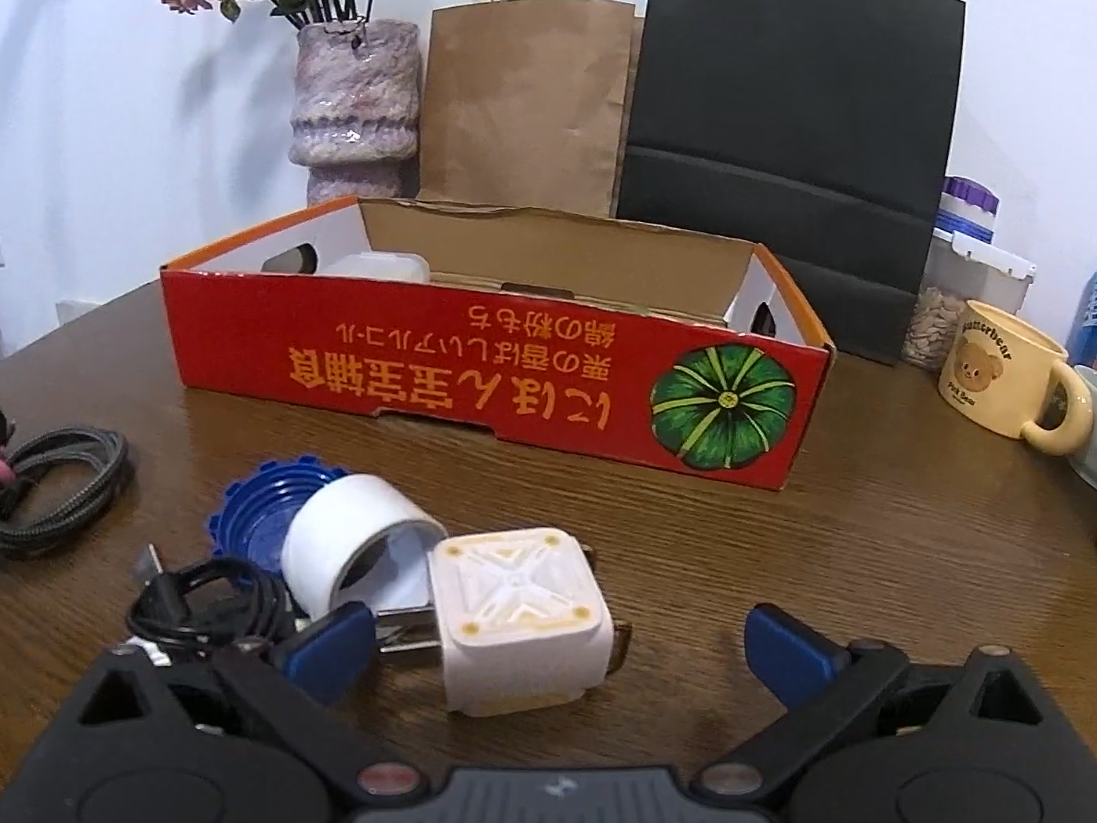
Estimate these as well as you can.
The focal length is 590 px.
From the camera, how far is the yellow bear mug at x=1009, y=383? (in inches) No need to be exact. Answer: About 13 inches from the camera.
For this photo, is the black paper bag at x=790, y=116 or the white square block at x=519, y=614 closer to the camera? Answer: The nearer one is the white square block.
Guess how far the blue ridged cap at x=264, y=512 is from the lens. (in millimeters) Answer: The camera is 183 millimeters from the blue ridged cap at x=264, y=512.
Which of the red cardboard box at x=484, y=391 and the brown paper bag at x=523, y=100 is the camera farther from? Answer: Probably the brown paper bag.
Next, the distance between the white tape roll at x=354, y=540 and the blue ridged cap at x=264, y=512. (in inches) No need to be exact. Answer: Around 3 inches, point to point.
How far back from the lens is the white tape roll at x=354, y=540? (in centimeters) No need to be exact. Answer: The camera is 14 centimeters from the white tape roll at x=354, y=540.
